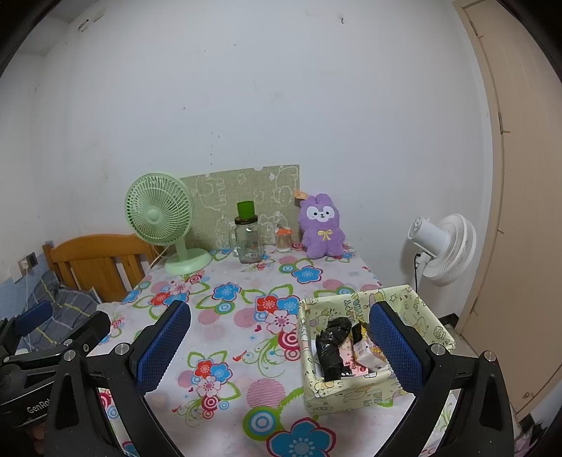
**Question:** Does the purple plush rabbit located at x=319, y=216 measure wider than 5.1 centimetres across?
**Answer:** yes

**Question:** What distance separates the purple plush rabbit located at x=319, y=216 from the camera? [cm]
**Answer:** The purple plush rabbit located at x=319, y=216 sits about 66.3 centimetres away.

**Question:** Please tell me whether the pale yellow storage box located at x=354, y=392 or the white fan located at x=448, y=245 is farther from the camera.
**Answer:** The white fan, it's more distant.

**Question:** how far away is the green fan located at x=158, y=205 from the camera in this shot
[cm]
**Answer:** Looks like 50.1 centimetres.

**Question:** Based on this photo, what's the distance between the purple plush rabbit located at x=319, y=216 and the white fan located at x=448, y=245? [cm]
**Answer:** I get 49.0 centimetres.

